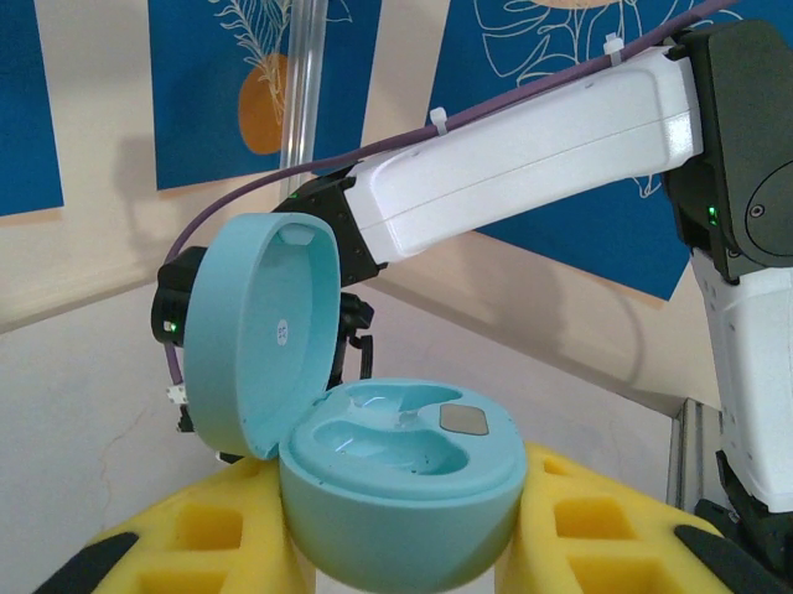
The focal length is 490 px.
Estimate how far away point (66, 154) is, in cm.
56.0
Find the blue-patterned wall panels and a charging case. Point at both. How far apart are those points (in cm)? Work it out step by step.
Blue-patterned wall panels: at (186, 99), depth ≈ 66.8 cm
Charging case: at (397, 489), depth ≈ 6.5 cm
Gap in the image plane ≈ 41.6 cm
Depth gap = 66.8 − 6.5 = 60.3 cm
Total distance = √(gap in the image plane² + depth gap²) = √(41.6² + 60.3²) = 73.3 cm
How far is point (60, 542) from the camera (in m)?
0.36
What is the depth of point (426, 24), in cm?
71.0
